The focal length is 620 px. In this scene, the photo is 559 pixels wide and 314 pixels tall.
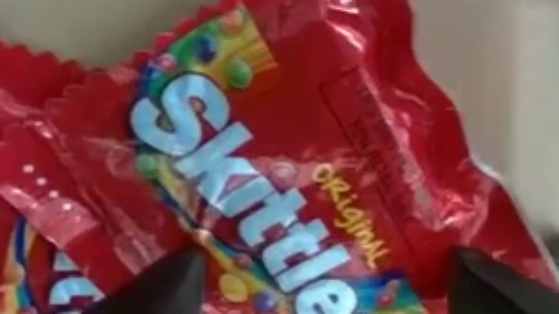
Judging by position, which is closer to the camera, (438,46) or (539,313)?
(539,313)

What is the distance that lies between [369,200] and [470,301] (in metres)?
0.02

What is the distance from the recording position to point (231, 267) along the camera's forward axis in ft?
0.32

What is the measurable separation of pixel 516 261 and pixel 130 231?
65mm

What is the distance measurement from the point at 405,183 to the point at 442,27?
28 millimetres

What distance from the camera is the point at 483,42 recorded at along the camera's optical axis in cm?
10.7

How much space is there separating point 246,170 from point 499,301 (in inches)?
1.60

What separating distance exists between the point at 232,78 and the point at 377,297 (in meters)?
0.04

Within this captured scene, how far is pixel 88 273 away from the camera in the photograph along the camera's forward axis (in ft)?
0.32

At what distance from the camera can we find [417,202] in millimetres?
97

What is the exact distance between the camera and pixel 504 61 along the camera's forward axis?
0.356ft

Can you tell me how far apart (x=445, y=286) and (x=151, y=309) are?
0.169 feet

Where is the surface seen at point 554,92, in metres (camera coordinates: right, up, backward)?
(0.050, 0.012, -0.112)

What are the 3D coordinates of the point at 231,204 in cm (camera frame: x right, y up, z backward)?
(-0.7, -0.7, -9.4)

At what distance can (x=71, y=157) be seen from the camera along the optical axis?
0.09 metres

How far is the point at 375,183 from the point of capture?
0.10 metres

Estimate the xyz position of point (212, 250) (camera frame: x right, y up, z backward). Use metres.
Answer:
(-0.011, -0.015, -0.097)

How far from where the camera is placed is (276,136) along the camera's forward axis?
92 millimetres

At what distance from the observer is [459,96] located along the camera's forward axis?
0.361ft
